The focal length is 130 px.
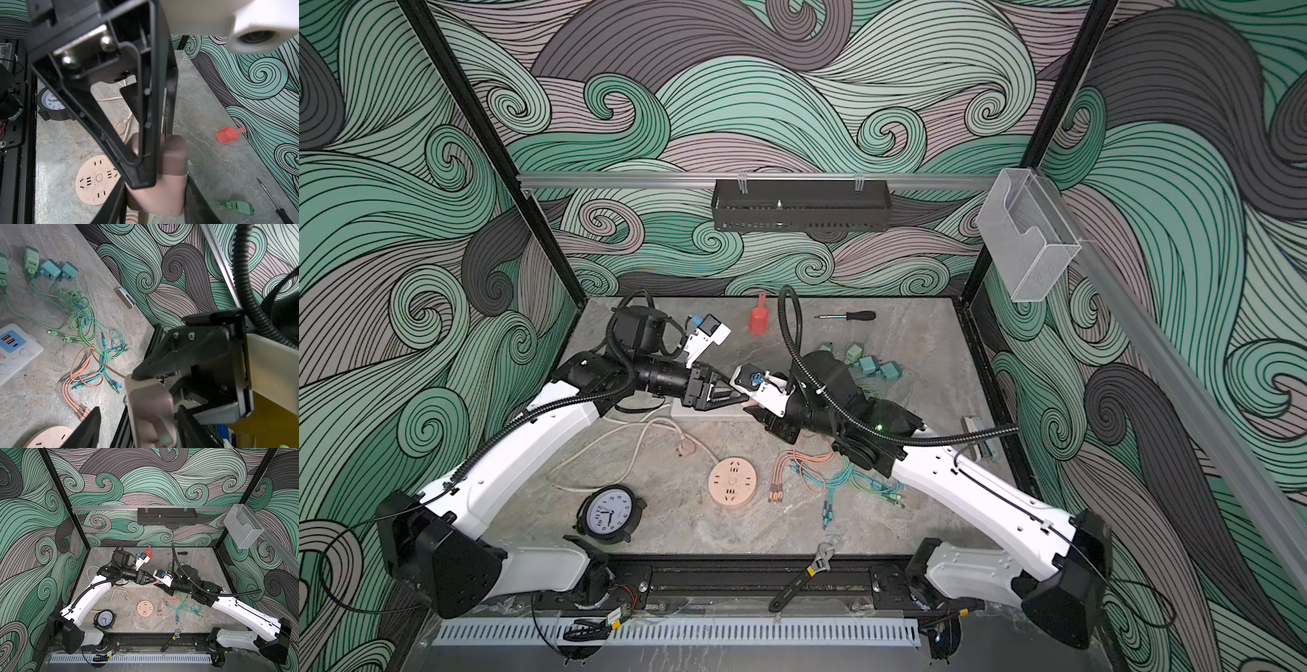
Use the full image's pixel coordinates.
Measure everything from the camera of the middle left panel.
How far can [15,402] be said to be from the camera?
222 mm

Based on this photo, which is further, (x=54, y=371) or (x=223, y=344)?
(x=54, y=371)

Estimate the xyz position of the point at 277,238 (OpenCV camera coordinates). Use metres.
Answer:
(0.450, -0.322, 0.493)

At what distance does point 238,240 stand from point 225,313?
0.052 metres

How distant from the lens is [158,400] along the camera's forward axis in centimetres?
7.5

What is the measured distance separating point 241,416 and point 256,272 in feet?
2.115

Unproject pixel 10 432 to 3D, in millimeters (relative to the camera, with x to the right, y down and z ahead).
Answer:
(-254, 164, 205)

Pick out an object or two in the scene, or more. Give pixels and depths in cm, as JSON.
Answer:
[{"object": "pink plug", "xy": [149, 408], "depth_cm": 7.4}, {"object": "white power strip", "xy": [11, 326], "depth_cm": 23.6}]

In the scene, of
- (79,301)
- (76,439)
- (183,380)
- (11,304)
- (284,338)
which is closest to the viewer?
(76,439)

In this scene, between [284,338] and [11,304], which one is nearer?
[284,338]

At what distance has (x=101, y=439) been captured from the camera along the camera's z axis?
1.040 ft

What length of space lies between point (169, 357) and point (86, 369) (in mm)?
326

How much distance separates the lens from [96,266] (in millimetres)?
546

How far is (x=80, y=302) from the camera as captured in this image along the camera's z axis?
0.415 metres

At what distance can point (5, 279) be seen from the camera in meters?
0.271

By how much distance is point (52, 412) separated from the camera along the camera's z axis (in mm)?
259

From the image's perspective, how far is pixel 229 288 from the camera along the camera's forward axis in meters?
0.590

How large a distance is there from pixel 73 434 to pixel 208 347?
0.104 m
